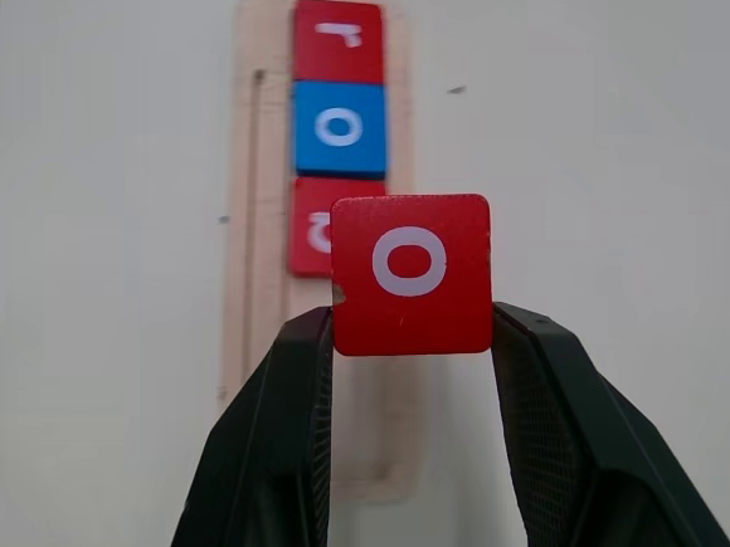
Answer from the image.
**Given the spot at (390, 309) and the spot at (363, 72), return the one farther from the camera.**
spot at (363, 72)

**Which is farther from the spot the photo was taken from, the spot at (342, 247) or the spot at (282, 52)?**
spot at (282, 52)

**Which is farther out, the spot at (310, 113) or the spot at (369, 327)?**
spot at (310, 113)

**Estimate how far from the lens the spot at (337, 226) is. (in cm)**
9.7

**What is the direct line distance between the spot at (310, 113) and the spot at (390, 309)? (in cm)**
10.4

